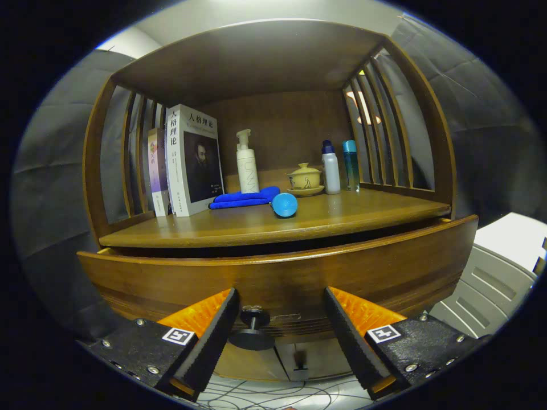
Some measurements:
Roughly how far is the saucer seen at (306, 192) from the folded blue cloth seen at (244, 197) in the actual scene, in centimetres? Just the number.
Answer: 13.2
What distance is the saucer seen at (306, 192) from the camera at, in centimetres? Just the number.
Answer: 39.6
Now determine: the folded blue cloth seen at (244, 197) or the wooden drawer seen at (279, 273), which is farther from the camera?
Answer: folded blue cloth
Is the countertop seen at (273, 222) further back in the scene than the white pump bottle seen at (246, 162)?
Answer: no
